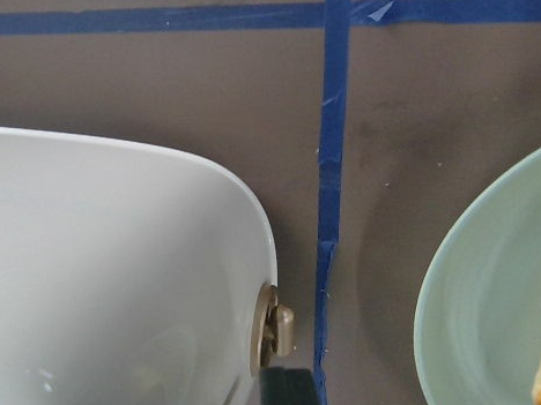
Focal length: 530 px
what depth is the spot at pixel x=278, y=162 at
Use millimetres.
About 247 mm.

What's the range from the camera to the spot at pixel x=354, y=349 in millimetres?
About 273 mm.

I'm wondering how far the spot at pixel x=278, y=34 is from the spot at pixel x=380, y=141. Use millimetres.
About 64 mm.

